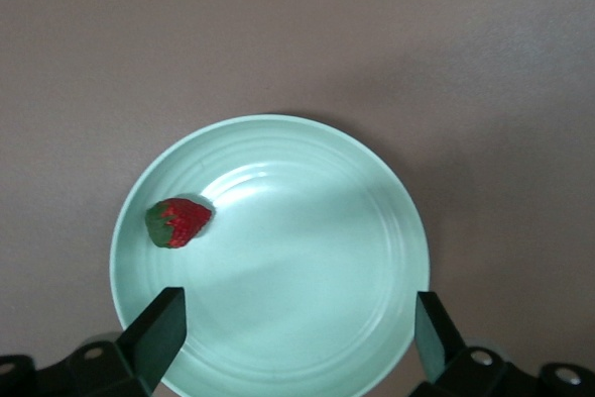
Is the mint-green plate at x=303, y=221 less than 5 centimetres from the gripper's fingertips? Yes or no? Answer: no
